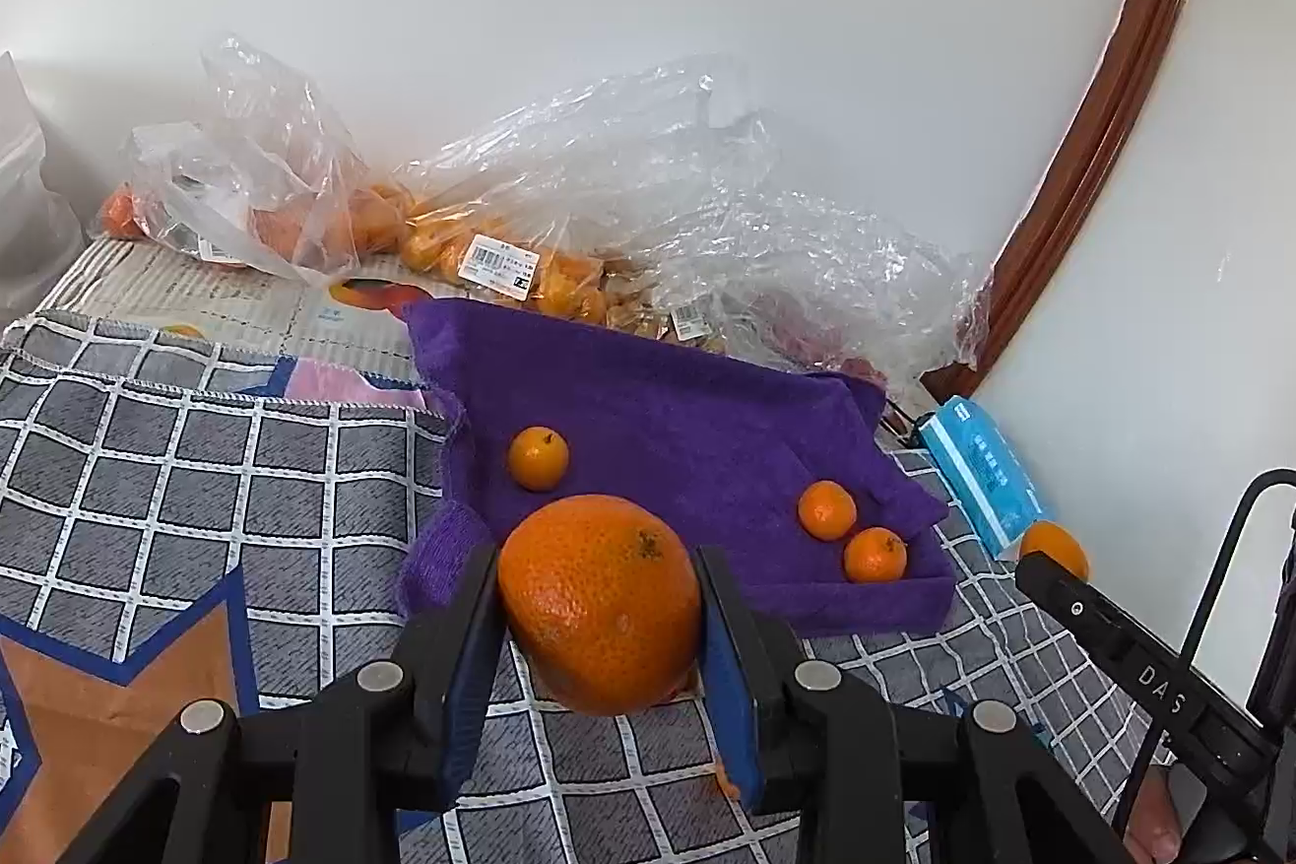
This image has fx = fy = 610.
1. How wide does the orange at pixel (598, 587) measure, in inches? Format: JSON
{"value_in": 1.3}
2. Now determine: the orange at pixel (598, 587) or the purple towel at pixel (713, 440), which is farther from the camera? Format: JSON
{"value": "purple towel"}
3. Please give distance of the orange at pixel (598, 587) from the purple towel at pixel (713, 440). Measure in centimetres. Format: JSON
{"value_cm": 33.1}
